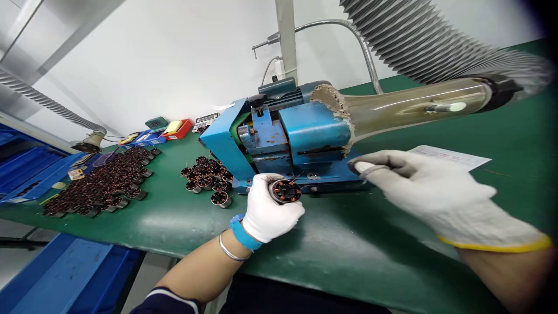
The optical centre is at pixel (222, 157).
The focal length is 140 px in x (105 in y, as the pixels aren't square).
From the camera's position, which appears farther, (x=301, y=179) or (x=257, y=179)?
(x=301, y=179)

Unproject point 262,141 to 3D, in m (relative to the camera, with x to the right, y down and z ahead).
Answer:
(0.069, -0.036, 0.240)

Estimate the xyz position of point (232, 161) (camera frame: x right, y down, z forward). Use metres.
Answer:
(0.016, 0.012, 0.262)

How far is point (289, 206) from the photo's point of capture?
187 millimetres

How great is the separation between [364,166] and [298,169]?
12.8 cm

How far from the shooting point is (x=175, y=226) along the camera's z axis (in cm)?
36.5

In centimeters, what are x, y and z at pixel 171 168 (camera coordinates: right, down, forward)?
(-23.9, 7.5, 63.6)

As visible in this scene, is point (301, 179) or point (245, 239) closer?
point (245, 239)

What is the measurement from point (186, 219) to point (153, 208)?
16.0cm

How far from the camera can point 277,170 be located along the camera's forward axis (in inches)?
11.28

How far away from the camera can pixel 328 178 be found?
267mm

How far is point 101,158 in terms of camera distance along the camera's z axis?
91.3 cm

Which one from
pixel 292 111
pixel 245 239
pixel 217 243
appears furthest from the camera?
pixel 292 111

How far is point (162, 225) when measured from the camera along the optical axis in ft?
1.258

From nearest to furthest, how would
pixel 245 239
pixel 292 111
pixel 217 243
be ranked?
pixel 245 239 → pixel 217 243 → pixel 292 111

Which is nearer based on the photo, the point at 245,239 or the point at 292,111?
the point at 245,239

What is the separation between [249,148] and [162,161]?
0.632 metres

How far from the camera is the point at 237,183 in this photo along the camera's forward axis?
0.330m

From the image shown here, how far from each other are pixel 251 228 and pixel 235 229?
0.033 meters

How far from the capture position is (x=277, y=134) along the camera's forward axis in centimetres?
23.7

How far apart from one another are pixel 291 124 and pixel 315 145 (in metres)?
0.055

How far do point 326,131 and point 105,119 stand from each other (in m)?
1.432

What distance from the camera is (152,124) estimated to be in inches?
36.72
